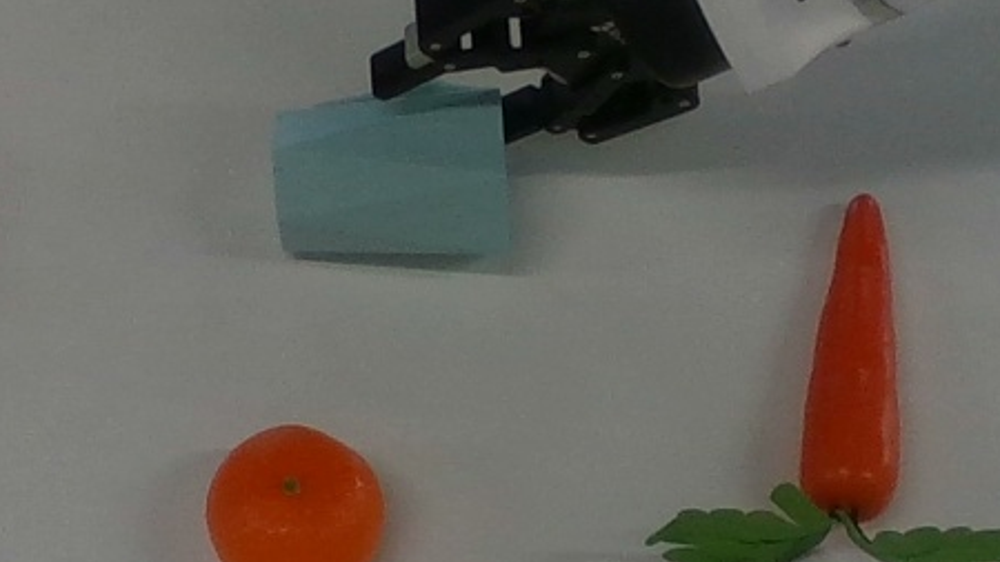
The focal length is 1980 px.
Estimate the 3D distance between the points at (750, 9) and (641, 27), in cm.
8.2
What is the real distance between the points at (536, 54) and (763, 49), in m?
0.13
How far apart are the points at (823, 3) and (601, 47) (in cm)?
12.3
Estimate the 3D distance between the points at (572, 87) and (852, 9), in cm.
16.0
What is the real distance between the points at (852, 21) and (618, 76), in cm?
12.3
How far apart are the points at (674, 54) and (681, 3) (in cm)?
2.3
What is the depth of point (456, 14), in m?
0.82
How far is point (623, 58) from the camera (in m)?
0.85
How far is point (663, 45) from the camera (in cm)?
80.2
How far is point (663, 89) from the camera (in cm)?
89.1
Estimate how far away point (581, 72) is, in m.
0.86
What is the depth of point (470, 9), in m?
0.81
